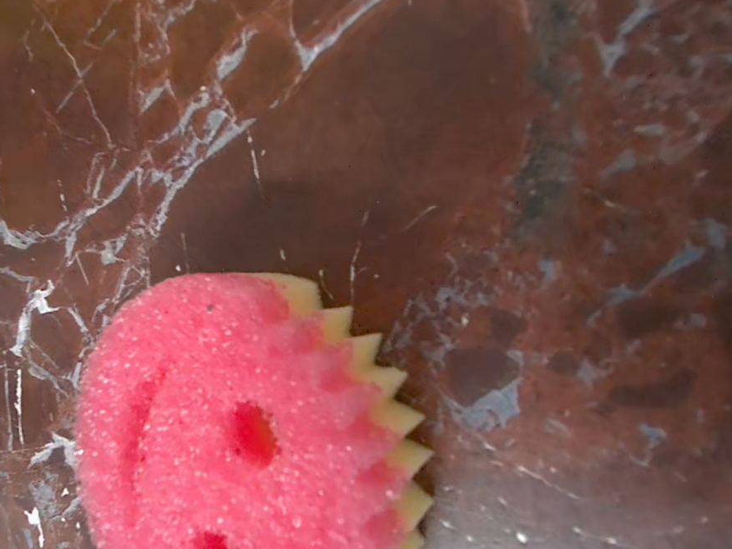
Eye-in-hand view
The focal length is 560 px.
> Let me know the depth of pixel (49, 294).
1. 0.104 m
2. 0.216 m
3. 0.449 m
2
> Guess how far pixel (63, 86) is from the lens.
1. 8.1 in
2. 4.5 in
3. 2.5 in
1
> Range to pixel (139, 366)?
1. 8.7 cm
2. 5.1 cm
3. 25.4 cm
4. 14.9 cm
4
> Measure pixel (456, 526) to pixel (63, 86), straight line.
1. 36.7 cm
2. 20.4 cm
2
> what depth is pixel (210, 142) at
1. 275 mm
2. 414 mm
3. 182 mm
3
